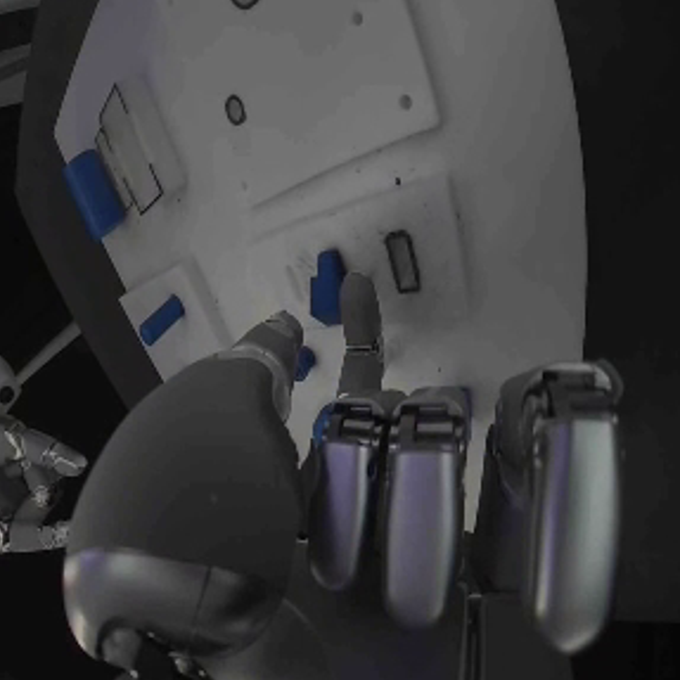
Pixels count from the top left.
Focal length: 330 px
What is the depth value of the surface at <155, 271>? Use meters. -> 0.248 m
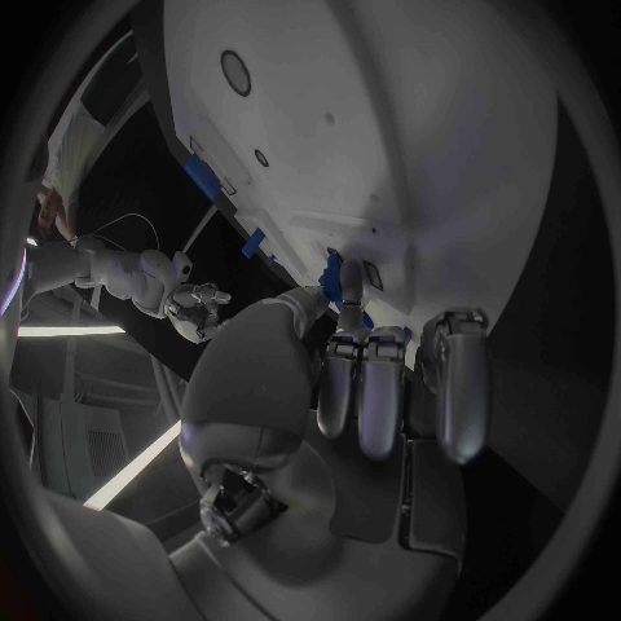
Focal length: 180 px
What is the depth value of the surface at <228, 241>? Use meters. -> 1.033 m
